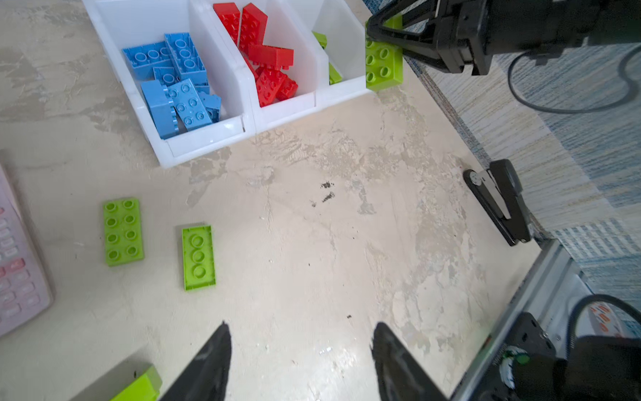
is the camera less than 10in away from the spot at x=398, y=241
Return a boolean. false
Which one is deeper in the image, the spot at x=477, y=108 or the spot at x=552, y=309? the spot at x=477, y=108
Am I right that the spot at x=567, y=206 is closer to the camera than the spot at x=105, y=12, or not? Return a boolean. false
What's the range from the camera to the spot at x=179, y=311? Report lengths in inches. about 9.7in
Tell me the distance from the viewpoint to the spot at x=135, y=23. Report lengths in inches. about 10.7in
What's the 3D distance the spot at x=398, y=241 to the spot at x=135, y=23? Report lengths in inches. about 17.6in
